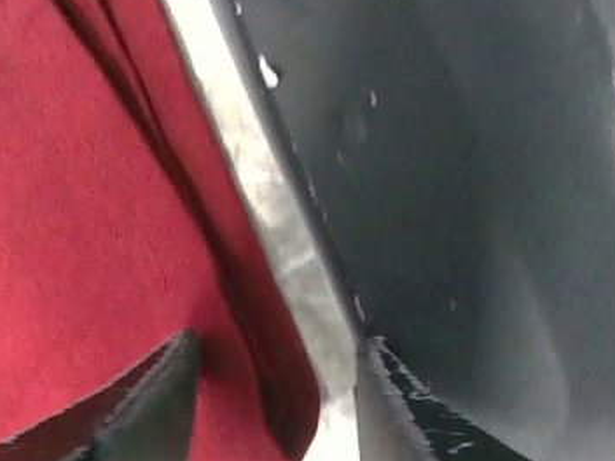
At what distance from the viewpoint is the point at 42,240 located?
169 millimetres

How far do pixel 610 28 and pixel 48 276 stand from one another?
13.6cm

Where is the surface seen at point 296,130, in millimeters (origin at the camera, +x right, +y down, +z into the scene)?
(-2, -20, 139)

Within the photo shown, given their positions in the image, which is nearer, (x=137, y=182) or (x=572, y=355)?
(x=572, y=355)

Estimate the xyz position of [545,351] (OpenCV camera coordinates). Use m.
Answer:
(0.046, 0.024, 0.132)

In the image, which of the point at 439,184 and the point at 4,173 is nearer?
the point at 439,184

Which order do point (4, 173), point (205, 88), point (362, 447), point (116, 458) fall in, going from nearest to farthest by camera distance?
point (116, 458) < point (362, 447) < point (205, 88) < point (4, 173)

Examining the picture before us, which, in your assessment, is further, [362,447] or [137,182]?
[137,182]

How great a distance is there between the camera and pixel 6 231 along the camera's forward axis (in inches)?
6.78

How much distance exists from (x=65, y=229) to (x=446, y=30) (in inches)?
3.92

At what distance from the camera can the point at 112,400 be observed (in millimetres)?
102

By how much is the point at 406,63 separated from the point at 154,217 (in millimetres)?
65

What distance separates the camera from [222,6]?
14.0 centimetres

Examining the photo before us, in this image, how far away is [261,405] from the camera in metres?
0.159

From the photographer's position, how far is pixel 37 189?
165 mm

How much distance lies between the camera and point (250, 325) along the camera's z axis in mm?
156

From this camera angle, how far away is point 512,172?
0.126 m

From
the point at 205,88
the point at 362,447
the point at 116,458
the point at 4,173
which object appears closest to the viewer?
the point at 116,458

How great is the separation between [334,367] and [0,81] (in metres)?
0.101

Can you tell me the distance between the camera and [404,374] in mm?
118

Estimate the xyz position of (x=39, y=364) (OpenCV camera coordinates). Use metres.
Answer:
(-0.072, 0.036, 0.181)

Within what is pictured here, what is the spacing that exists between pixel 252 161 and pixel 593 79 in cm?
6.8

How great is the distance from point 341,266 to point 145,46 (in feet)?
0.204
